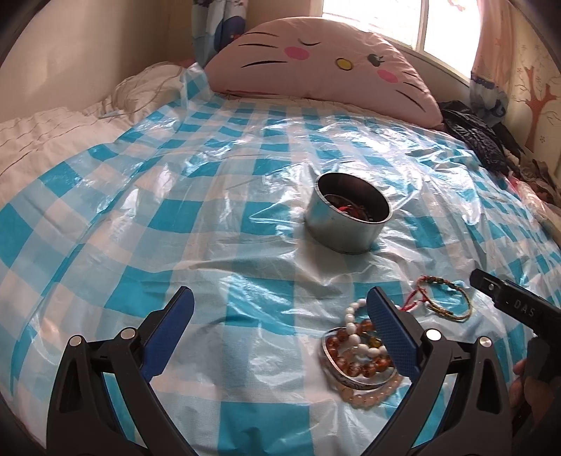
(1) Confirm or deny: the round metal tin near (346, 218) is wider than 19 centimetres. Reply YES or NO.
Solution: NO
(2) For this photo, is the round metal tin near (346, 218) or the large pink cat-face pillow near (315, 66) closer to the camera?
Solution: the round metal tin
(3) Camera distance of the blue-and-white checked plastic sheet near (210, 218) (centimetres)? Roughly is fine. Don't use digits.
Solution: twenty-four centimetres
